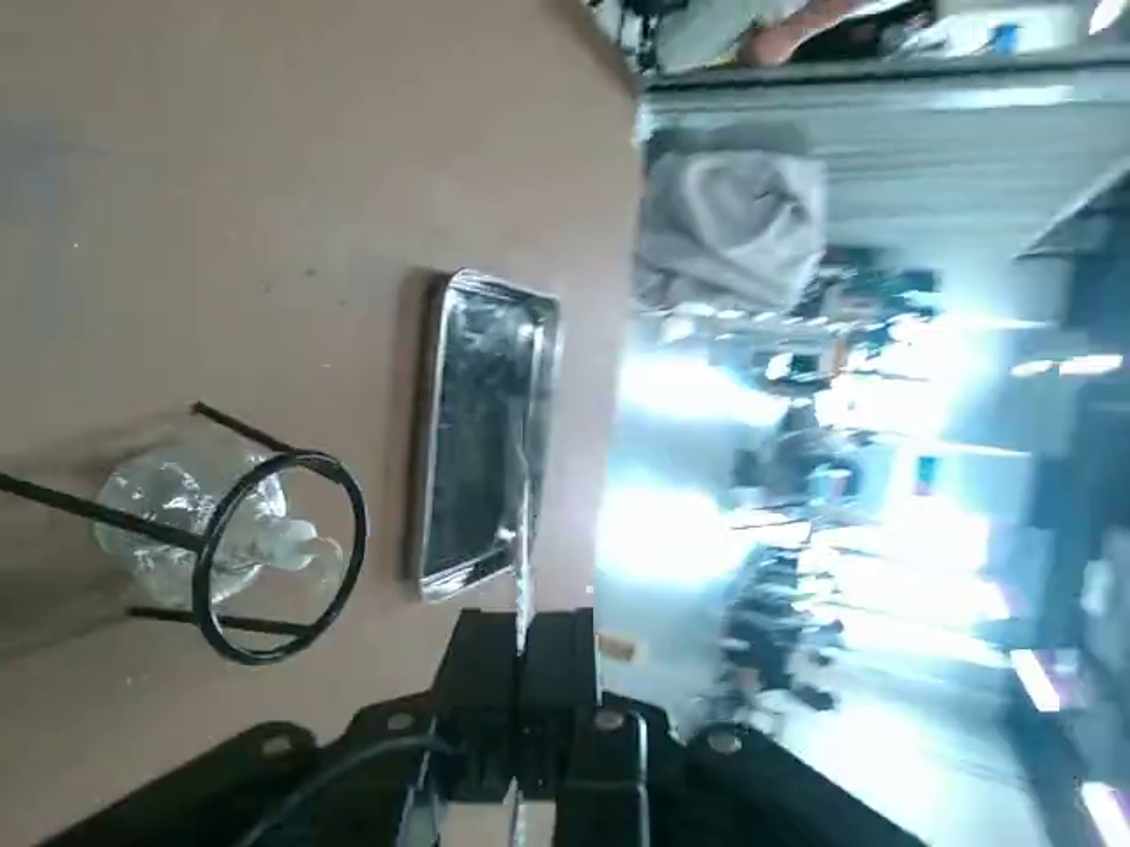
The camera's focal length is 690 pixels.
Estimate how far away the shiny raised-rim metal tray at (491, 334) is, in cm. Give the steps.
Physical span ≈ 27.2 cm
Edges: (470, 586), (497, 279)
Span in the image = √((497 - 470)² + (586 - 279)²) = 308 px
Distance from the camera = focal length × physical span / span in the image = 690 × 27.2 / 308 = 60.9 cm
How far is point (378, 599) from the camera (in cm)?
50.8
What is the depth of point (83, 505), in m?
0.23
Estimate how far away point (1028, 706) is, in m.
5.43
